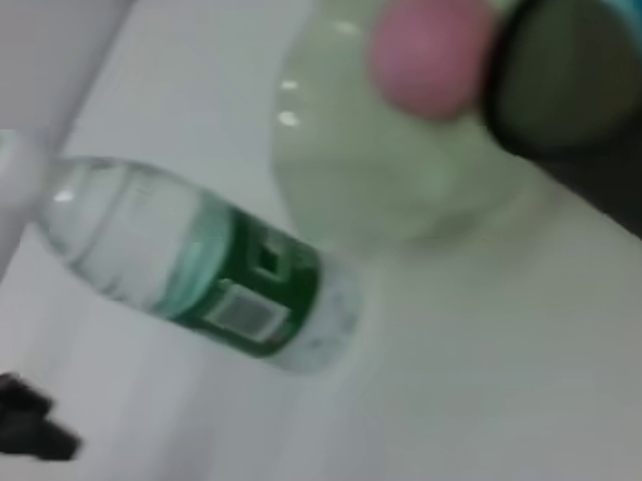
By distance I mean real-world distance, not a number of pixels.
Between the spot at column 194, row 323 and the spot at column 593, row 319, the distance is 176 millimeters.
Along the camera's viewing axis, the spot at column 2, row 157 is 435 millimeters out.
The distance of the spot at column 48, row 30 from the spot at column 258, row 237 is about 497 millimeters.
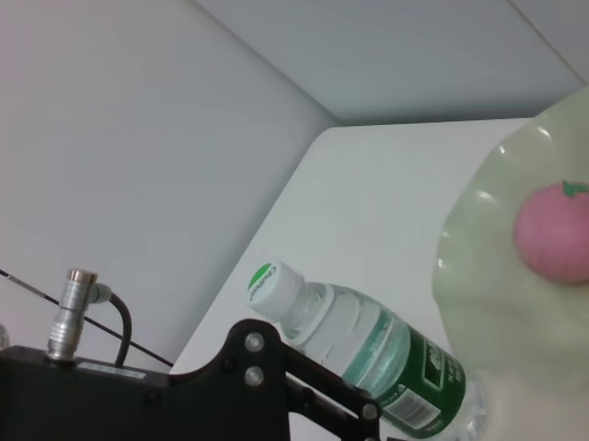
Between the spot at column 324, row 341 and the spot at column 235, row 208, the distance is 486 millimeters.
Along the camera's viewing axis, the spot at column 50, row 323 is 805 millimeters out.
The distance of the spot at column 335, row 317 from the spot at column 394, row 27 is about 312 millimeters.
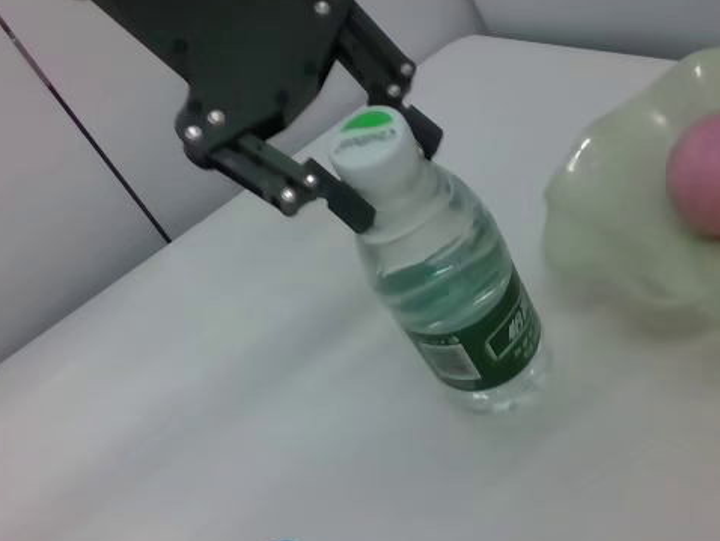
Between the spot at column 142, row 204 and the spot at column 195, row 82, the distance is 533 millimeters.
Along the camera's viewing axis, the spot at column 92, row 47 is 796 millimeters out.
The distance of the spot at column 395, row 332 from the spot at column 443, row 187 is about 186 millimeters.
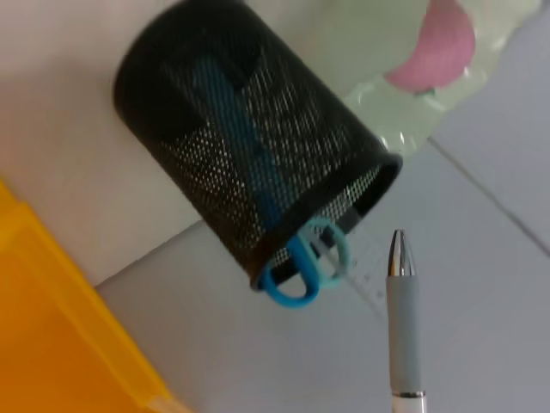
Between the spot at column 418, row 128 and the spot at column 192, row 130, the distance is 275 millimeters.
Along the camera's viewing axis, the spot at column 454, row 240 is 444 millimeters out.
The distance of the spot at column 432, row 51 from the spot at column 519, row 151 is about 220 millimeters.
